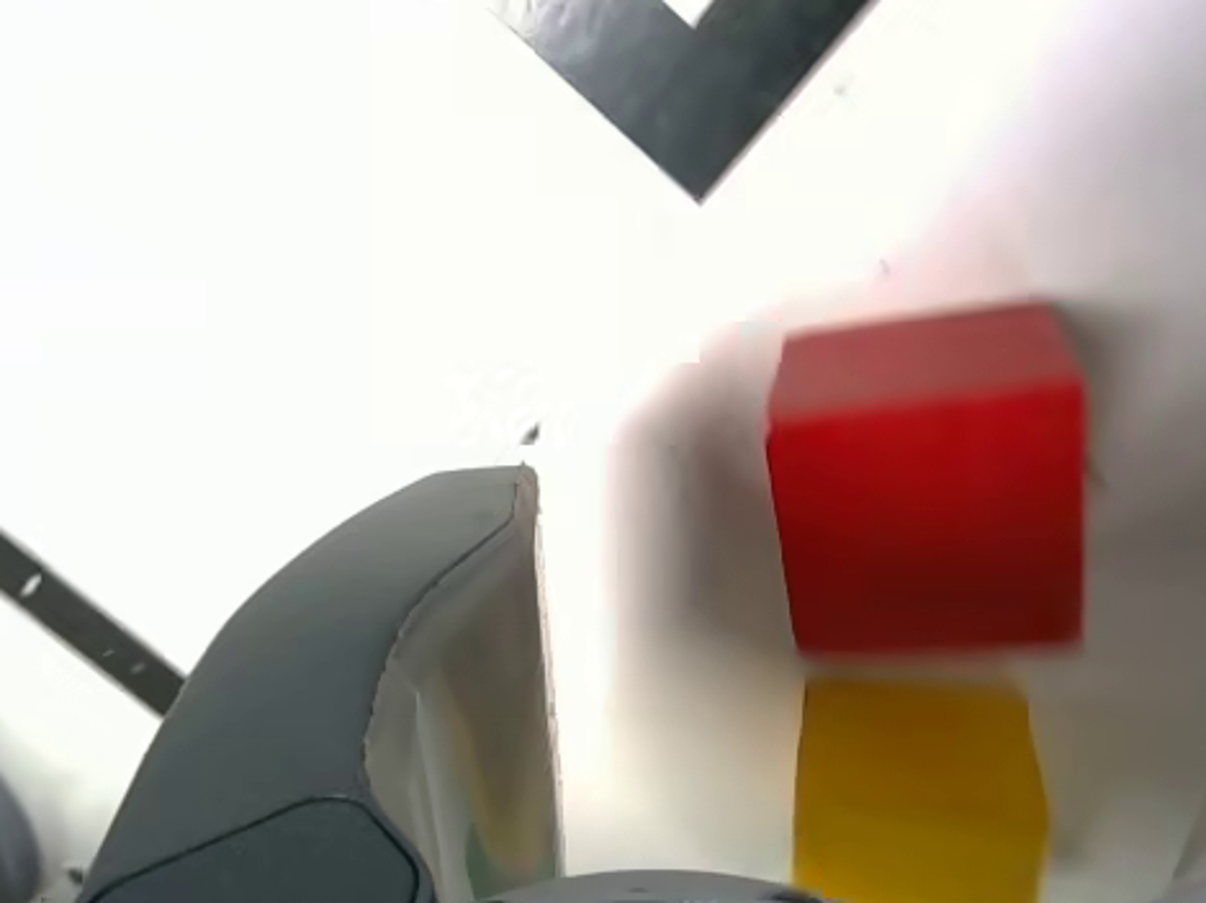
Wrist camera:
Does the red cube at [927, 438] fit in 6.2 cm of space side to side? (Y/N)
Y.
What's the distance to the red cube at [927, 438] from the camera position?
~13.2 cm.
